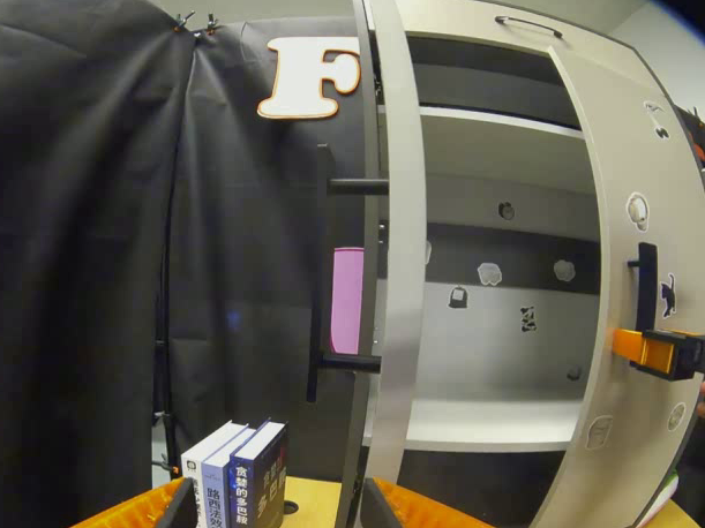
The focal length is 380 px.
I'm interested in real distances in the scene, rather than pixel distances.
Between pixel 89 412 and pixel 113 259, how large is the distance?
1.087 feet

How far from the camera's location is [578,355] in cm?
62.1

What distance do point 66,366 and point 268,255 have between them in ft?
1.481

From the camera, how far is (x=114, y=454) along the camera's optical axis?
529 mm

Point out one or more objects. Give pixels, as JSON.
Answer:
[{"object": "black handle", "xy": [646, 284]}]

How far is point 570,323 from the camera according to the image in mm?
628

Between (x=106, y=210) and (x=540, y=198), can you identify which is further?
(x=540, y=198)

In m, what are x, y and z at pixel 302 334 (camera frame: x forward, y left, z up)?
(0.707, 0.096, -0.158)

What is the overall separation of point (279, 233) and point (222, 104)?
0.392 meters

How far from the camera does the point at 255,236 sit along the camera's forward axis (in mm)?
720

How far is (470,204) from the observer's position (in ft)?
2.204

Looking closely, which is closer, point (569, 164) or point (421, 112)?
point (421, 112)

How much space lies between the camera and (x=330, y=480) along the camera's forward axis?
70.2cm

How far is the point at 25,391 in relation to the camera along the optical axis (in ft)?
1.203

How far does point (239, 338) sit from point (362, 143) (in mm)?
520

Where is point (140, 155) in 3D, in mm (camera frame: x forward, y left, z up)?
(603, 391, 260)

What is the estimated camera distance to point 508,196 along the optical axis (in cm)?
67.0
